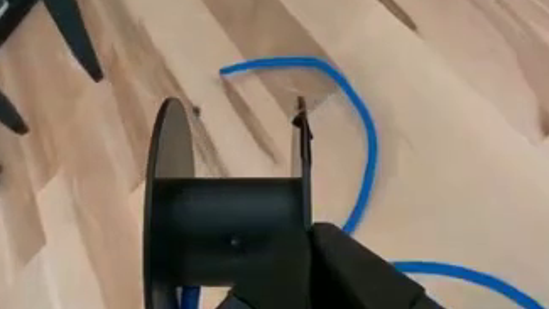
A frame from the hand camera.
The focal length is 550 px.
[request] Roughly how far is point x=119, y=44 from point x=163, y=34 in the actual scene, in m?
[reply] 0.05
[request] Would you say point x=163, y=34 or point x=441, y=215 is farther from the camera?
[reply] point x=163, y=34
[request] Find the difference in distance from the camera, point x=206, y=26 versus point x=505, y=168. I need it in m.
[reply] 0.15
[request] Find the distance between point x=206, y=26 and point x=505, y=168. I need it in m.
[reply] 0.25
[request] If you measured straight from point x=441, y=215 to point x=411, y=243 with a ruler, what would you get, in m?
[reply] 0.02
